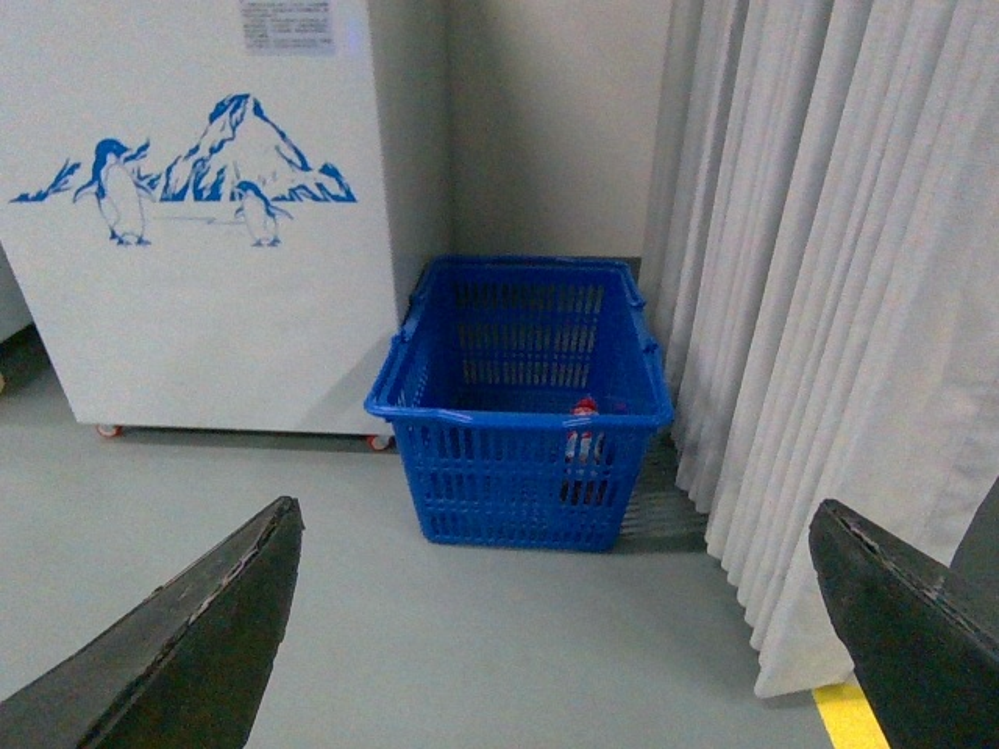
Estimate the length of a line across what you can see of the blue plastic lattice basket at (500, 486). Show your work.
True span ~ 32.3 cm
Edge pixels: (366, 404), (670, 404)
Apparent span = 670 - 366 = 304 px
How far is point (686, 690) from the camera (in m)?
0.65
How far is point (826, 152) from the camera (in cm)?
48.3
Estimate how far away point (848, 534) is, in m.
0.09
